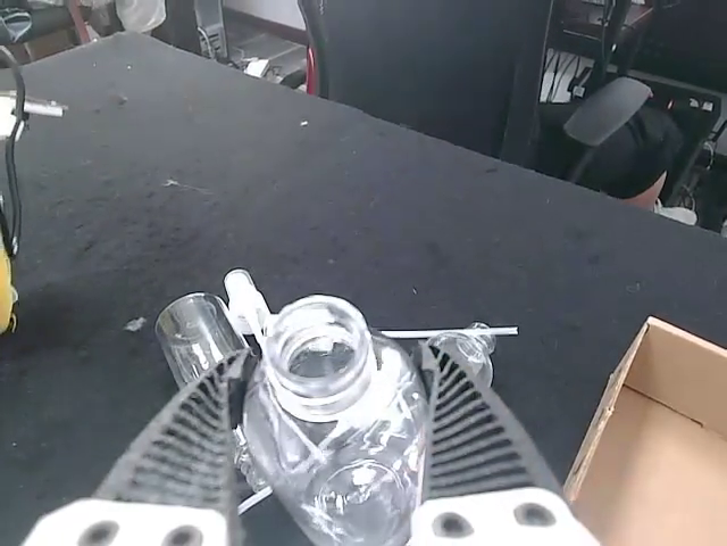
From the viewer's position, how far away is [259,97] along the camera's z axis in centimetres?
51.3

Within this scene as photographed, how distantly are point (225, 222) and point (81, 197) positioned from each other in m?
0.120

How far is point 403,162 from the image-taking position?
43.7 cm

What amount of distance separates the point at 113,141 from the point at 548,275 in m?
0.376

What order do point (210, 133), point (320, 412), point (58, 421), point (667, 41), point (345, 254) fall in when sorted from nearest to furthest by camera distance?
point (320, 412), point (58, 421), point (345, 254), point (210, 133), point (667, 41)

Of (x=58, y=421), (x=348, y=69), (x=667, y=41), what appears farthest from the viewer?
(x=667, y=41)

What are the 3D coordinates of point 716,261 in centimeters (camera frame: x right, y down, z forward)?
(24.9, -0.4, 35.9)

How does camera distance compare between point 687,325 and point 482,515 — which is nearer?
point 482,515

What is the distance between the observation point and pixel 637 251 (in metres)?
0.364

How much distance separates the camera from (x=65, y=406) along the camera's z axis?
0.274m

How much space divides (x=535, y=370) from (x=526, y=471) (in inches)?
8.65

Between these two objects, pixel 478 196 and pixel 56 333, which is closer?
pixel 56 333

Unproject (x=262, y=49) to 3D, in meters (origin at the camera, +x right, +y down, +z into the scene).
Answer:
(-0.381, -0.875, 2.081)

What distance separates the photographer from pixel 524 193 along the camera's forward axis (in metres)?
0.409

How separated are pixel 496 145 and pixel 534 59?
12.9 centimetres

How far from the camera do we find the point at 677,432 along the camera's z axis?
26.8 centimetres

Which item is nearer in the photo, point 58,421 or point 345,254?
point 58,421

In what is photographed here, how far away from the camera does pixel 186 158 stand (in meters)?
0.436

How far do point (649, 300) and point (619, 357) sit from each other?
56mm

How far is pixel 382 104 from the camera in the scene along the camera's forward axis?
0.792m

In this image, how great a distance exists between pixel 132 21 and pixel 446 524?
1.799 metres

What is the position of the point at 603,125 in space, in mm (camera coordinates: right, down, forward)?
(378, -216, 794)

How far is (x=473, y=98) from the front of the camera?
0.719 metres
